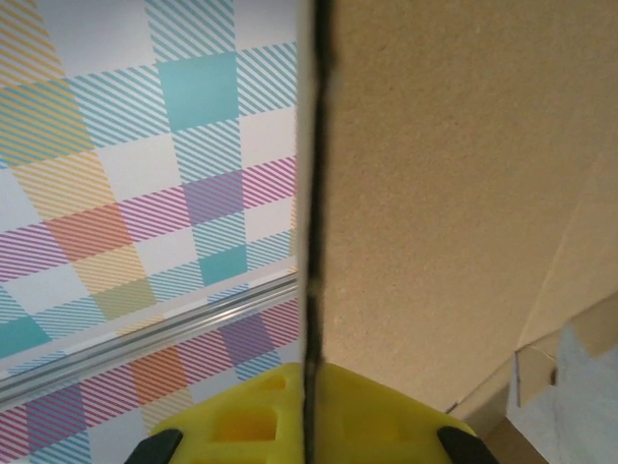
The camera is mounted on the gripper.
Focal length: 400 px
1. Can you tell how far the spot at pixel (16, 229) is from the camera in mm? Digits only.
478
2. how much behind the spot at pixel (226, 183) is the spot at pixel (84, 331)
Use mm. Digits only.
93
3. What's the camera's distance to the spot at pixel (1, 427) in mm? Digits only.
653
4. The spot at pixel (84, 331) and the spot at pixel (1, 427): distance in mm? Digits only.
203
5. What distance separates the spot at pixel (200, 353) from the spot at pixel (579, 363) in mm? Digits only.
608
